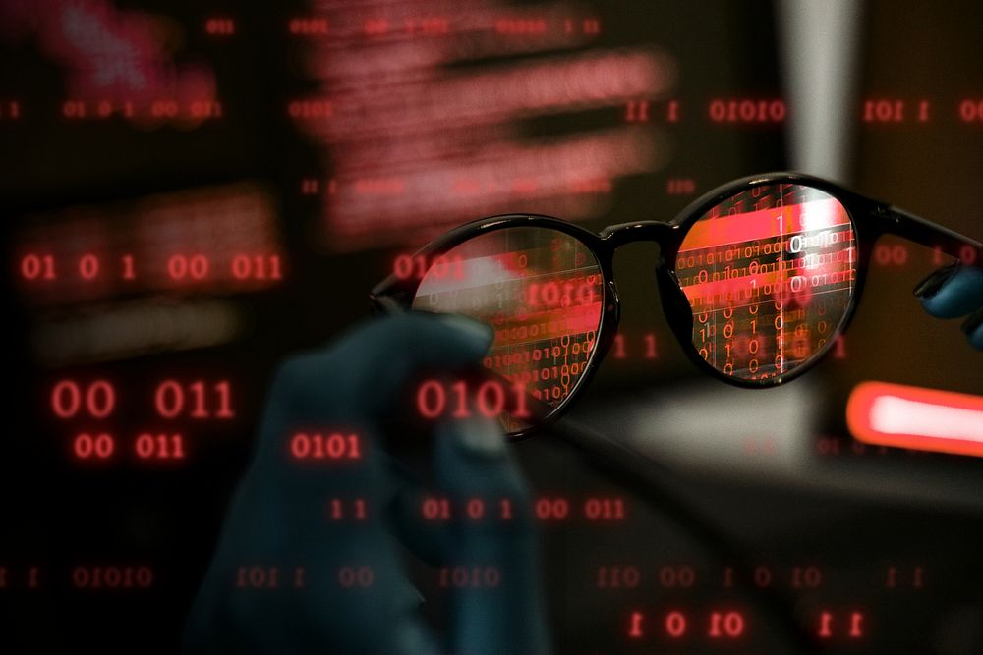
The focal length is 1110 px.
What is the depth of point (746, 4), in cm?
29.1
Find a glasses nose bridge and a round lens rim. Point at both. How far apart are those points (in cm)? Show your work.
Glasses nose bridge: pixel (639, 233), depth ≈ 27.6 cm
Round lens rim: pixel (556, 226), depth ≈ 26.9 cm
Difference across the image ≈ 2.1 cm
Depth difference = 27.6 − 26.9 = 0.7 cm
Distance = √(difference across the image² + depth difference²) = √(2.1² + 0.7²) = 2.2 cm
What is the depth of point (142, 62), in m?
0.275
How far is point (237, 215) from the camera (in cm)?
27.7
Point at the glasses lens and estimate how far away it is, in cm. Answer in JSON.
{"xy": [523, 307], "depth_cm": 27.0}
